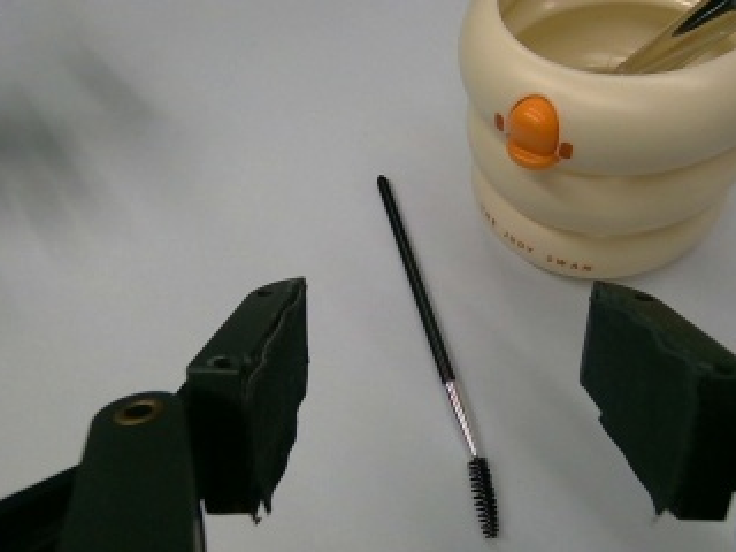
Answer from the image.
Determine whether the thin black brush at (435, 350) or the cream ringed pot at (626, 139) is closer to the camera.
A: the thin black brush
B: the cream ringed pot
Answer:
B
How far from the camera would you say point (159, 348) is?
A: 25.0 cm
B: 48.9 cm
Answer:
A
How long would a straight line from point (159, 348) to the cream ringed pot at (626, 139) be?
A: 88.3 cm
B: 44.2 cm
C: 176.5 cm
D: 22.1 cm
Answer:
D
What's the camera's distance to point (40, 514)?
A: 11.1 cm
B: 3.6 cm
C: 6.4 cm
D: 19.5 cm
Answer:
C
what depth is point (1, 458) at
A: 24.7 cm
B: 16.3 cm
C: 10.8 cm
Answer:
A
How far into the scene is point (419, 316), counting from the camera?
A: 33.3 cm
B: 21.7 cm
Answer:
B
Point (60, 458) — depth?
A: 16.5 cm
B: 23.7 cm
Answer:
B
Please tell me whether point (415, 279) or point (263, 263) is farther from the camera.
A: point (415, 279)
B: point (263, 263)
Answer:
B
